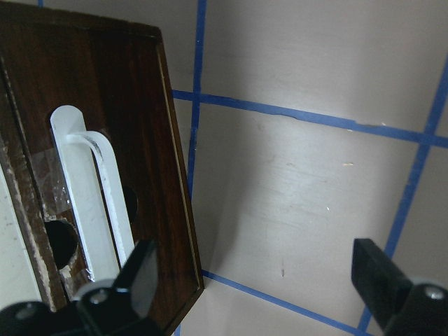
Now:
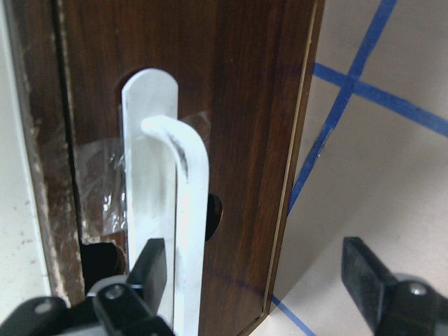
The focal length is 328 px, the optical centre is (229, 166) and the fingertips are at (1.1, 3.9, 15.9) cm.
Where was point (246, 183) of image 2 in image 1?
[149, 178]
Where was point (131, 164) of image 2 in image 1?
[66, 163]
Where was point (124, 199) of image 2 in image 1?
[66, 187]
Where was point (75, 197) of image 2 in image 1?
[35, 188]
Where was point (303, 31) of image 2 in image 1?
[156, 72]
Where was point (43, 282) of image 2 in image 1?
[24, 254]
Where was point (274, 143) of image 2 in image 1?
[161, 147]
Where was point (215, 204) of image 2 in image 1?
[130, 194]
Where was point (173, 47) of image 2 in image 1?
[73, 92]
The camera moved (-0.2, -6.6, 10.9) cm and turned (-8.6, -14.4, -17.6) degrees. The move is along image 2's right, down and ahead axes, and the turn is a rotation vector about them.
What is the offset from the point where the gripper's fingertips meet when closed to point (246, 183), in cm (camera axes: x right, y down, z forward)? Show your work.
Match in image 1: (149, 178)
Lens distortion: small
Corrected for the turn = (149, 178) rotated by (8.6, 14.4, 17.6) degrees = (239, 118)
Shift in y = 118 - 183 = -65 px
Pixels from centre = 118 - 166 = -48 px
Depth = (focal length * move down - pixels from centre * move ahead) / shift = (328 * (-6.6) - (-48) * 10.9) / (-65) = (-2164.8 - (-523.2)) / (-65) = -1641.6 / (-65) = 25.3 cm
Right of the camera = (x - centre x) * depth / focal length = (246 - 229) * 25.3 / 328 = 1.3 cm
Down from the camera = (y - centre y) * depth / focal length = (183 - 166) * 25.3 / 328 = 1.3 cm
From the fingertips = (right, down, depth) - fingertips = (1.3, 1.3, 25.3) - (1.1, 3.9, 15.9) = (0.2, -2.6, 9.4) cm
If I closed now, would that point be between the fingertips? no
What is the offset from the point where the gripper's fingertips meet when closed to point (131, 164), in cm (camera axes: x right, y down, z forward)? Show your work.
Match in image 1: (66, 163)
Lens distortion: small
Corrected for the turn = (66, 163) rotated by (8.6, 14.4, 17.6) degrees = (171, 82)
Shift in y = 82 - 164 = -82 px
Pixels from centre = 82 - 166 = -84 px
Depth = (focal length * move down - pixels from centre * move ahead) / shift = (328 * (-6.6) - (-84) * 10.9) / (-82) = (-2164.8 - (-915.6)) / (-82) = -1249.2 / (-82) = 15.2 cm
Right of the camera = (x - centre x) * depth / focal length = (131 - 229) * 15.2 / 328 = -4.5 cm
Down from the camera = (y - centre y) * depth / focal length = (164 - 166) * 15.2 / 328 = -0.1 cm
From the fingertips = (right, down, depth) - fingertips = (-4.5, -0.1, 15.2) - (1.1, 3.9, 15.9) = (-5.6, -4.0, -0.7) cm
If I closed now, would that point be between the fingertips? no
